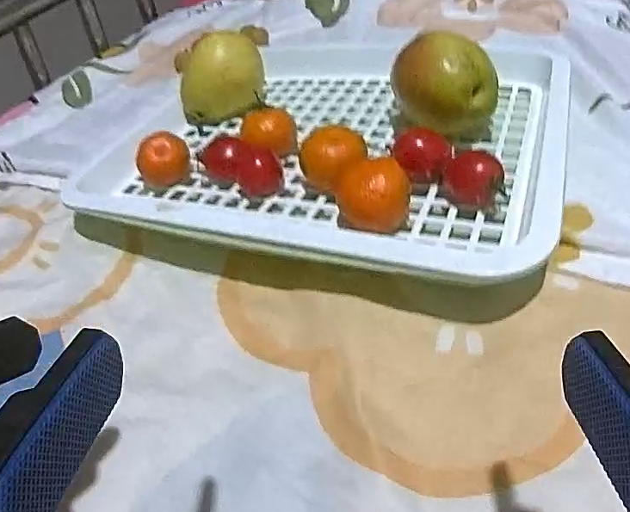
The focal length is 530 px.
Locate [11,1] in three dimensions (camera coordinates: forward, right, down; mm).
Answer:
(607, -446, -348)

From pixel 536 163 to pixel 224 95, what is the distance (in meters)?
0.237

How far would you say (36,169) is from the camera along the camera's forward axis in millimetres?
425

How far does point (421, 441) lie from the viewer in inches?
7.85

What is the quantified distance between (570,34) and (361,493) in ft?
1.497

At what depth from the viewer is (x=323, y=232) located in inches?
9.59

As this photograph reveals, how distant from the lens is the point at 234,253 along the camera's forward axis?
309mm

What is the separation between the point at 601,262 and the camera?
0.242 m

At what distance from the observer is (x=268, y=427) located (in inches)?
8.60

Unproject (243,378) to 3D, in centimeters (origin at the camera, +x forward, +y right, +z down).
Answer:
(24.0, -3.3, 5.7)

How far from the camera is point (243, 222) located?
26.1 centimetres

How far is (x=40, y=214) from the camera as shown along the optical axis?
385 millimetres

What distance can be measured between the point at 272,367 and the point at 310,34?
45.4 centimetres

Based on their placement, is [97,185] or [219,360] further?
[97,185]

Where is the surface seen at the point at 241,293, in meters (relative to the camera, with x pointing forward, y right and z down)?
(0.283, -0.039, 0.021)

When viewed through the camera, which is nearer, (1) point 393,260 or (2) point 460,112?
(1) point 393,260

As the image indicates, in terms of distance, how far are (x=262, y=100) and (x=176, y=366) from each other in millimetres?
251

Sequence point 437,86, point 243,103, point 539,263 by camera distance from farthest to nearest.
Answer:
point 243,103, point 437,86, point 539,263

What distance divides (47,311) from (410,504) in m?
0.237

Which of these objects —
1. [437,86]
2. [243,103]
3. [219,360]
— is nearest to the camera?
[219,360]

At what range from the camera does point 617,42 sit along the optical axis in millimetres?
414

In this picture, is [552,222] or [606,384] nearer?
[606,384]

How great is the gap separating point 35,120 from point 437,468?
1.781 ft
